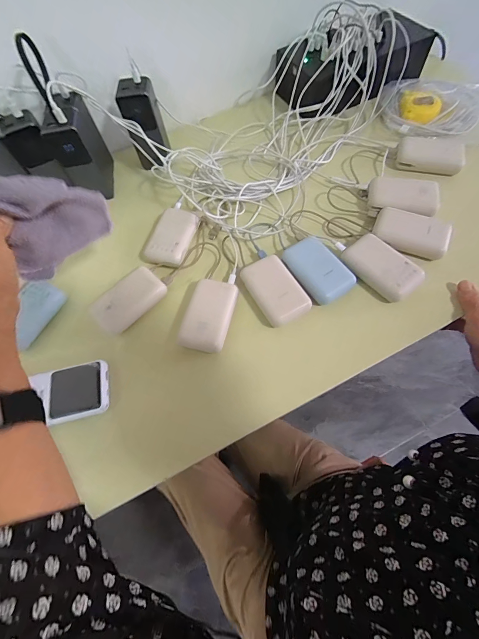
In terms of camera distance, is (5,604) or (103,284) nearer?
(5,604)

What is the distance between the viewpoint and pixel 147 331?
0.420 meters

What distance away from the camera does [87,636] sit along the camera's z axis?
17.4cm

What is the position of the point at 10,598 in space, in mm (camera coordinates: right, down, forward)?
(-137, 167, 175)

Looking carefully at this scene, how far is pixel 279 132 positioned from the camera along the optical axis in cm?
58.6

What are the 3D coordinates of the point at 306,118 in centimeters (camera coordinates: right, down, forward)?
(13.2, -39.7, 57.8)

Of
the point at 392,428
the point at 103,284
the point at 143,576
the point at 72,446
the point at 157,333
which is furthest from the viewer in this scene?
the point at 392,428

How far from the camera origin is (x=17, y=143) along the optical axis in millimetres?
452

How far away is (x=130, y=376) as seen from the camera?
398mm

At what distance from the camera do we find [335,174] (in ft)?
1.691

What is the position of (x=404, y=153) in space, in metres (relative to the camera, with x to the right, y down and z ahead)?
(0.282, -0.283, 0.501)

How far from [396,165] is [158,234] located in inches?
16.84

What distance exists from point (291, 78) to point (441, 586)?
2.457ft

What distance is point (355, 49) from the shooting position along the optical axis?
1.789 ft

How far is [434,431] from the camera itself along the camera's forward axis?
1.004 meters

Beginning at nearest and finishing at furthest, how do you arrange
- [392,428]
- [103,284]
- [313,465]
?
1. [103,284]
2. [313,465]
3. [392,428]

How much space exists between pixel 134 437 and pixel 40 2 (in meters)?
0.630

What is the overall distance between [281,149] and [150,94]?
0.244m

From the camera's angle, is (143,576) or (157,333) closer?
(157,333)

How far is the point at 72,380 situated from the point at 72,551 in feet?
0.693

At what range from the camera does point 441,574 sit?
0.577ft

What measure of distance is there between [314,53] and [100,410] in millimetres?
727

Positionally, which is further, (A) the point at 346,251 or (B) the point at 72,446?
(A) the point at 346,251
